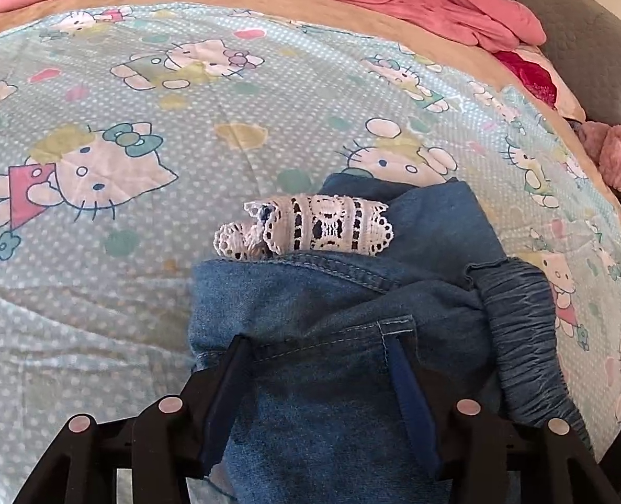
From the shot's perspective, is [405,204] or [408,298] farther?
[405,204]

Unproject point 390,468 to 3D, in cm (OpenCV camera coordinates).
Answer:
(2.5, 6.9, 8.4)

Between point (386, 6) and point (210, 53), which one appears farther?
point (386, 6)

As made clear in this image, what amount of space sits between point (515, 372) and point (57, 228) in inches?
8.74

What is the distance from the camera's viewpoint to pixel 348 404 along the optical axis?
0.324ft

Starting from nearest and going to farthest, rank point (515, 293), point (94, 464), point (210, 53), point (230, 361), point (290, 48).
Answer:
point (94, 464)
point (230, 361)
point (515, 293)
point (210, 53)
point (290, 48)

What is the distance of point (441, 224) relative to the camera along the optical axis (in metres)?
0.179

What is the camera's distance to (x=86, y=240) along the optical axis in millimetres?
131

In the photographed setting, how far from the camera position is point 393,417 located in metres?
0.096

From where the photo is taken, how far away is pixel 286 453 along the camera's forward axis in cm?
8.9

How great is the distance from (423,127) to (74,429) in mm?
332

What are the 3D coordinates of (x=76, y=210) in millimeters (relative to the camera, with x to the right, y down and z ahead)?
(-123, -23, 136)

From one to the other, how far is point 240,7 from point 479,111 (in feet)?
1.151

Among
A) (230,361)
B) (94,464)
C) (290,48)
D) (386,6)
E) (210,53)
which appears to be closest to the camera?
(94,464)

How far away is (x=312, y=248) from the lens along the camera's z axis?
0.132 meters

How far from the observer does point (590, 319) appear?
8.45 inches

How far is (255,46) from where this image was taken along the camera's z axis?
10.76 inches

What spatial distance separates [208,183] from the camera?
0.562 ft

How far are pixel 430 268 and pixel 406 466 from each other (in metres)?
0.101

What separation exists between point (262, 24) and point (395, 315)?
34.2cm

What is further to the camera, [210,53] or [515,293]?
[210,53]

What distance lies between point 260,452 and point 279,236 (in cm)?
8.0

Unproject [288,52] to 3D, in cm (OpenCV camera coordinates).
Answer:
(-2.3, -20.2, 28.1)
